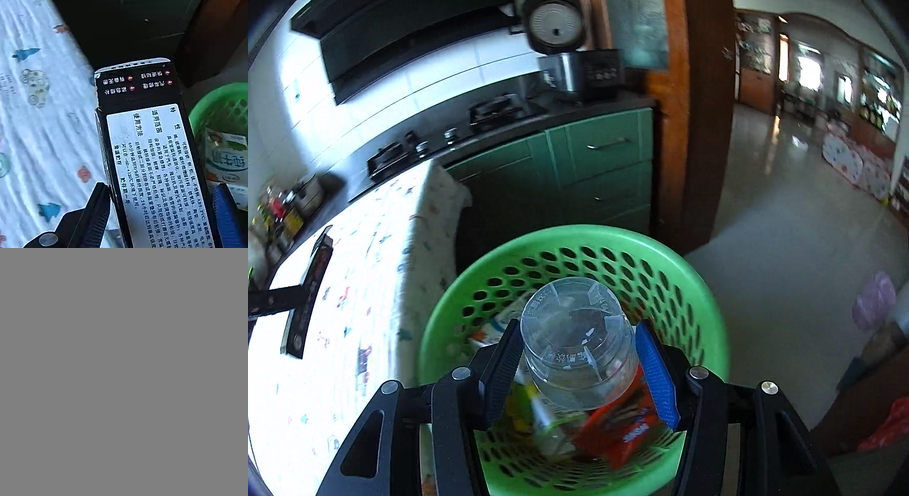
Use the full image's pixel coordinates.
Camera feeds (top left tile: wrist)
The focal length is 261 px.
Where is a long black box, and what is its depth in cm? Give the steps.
Pixel: (160, 188)
Endpoints: (112, 200), (204, 176)
Size in pixels = sqrt((204 - 112)^2 + (200 - 176)^2) = 95 px
Physical size: about 4.3 cm
Distance from the camera = focal length * physical size / size in pixels = 261 * 4.3 / 95 = 11.8 cm
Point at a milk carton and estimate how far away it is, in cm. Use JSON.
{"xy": [229, 159], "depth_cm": 32.0}
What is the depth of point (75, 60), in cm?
26.1
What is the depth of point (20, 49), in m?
0.25
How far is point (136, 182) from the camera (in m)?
0.11
